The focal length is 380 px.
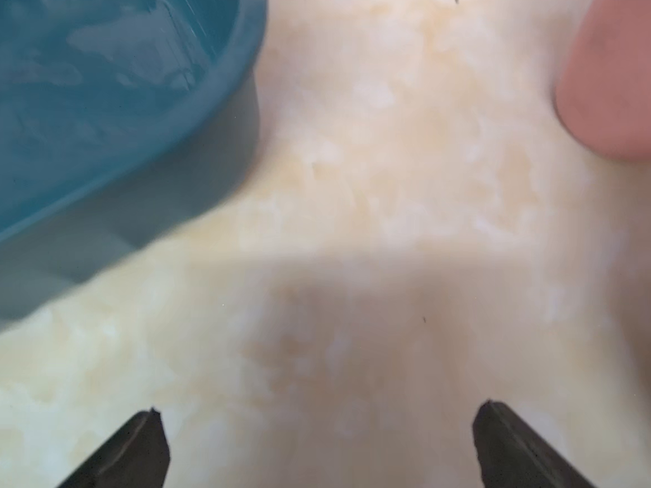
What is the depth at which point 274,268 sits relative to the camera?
160 mm

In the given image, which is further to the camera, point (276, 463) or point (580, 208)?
point (580, 208)

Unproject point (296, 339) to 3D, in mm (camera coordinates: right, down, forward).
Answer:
(-12, 35, 152)

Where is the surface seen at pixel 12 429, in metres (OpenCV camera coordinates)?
(-0.116, 0.063, 0.141)

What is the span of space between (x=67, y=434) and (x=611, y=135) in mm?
244

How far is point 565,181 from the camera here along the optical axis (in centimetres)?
17.2

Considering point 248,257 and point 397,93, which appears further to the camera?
point 397,93

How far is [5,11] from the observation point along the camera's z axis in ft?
0.640

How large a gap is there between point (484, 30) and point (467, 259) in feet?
0.404

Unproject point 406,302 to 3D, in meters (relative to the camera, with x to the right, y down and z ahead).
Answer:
(0.033, 0.022, 0.156)

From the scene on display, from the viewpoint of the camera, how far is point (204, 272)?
15.9cm

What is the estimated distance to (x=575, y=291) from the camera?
15.7cm

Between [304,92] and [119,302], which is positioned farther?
[304,92]

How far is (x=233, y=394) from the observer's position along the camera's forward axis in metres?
0.146

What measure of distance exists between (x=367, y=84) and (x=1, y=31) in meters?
0.197

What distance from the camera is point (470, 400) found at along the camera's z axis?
0.146 m

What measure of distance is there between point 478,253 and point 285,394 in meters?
0.096

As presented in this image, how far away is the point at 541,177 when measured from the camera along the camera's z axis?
17.2 centimetres

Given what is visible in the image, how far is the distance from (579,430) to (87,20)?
0.286 meters

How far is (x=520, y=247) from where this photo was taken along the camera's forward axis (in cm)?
16.3

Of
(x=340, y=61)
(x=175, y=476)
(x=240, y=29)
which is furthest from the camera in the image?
(x=340, y=61)

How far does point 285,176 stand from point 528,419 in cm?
13.2

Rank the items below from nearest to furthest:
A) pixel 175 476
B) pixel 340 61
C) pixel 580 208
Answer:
pixel 175 476 → pixel 580 208 → pixel 340 61
